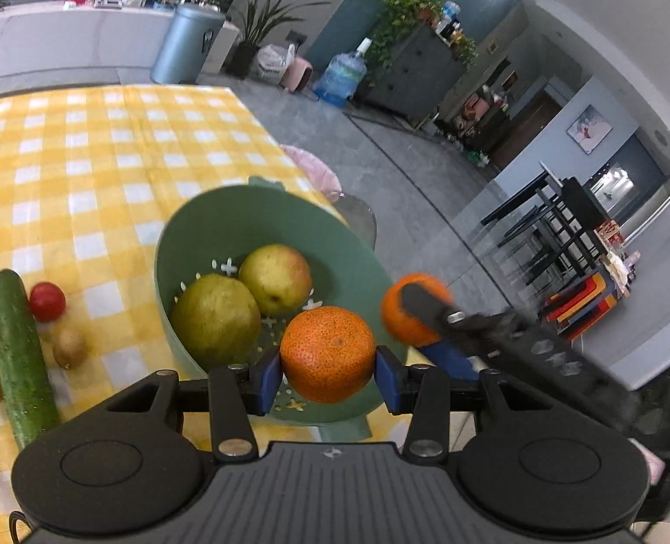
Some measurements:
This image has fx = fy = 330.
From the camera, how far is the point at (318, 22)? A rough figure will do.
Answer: Around 1.8 meters
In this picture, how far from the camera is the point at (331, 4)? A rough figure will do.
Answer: Around 1.6 meters
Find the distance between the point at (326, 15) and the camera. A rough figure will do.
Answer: Around 1.7 meters
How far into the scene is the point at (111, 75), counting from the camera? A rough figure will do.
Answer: Around 1.0 meters
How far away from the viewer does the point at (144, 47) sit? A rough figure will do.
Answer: Around 1.0 meters
